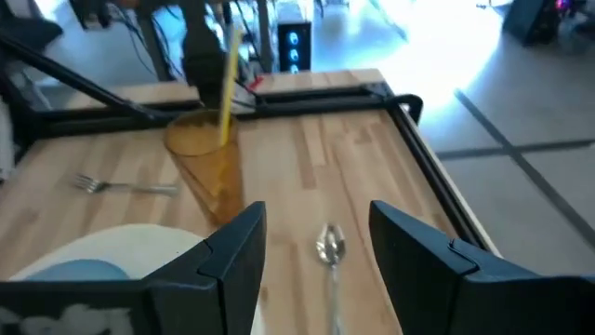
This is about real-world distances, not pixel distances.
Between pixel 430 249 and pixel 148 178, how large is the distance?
0.54 meters

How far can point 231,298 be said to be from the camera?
0.210 feet

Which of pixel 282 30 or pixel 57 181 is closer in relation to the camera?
pixel 57 181

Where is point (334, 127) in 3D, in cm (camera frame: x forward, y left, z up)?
(60.9, -7.7, 7.7)

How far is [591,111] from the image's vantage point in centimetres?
203.8

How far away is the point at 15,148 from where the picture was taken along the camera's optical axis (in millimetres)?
562

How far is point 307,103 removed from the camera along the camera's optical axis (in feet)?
2.10

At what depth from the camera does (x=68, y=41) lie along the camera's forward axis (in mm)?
2749

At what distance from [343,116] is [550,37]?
316.3cm

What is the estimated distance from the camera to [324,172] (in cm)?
52.2

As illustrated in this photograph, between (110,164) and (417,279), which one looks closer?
(417,279)

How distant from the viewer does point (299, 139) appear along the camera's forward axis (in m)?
0.59

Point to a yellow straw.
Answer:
(226, 84)

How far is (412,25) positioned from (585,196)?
2.39 meters

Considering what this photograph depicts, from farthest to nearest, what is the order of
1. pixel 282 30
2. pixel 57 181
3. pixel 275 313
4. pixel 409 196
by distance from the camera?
pixel 282 30 → pixel 57 181 → pixel 409 196 → pixel 275 313

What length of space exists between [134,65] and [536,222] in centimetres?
281.3

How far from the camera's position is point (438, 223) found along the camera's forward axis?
17.34 inches

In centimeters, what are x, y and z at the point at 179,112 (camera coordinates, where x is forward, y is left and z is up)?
(62.8, 24.0, 11.2)
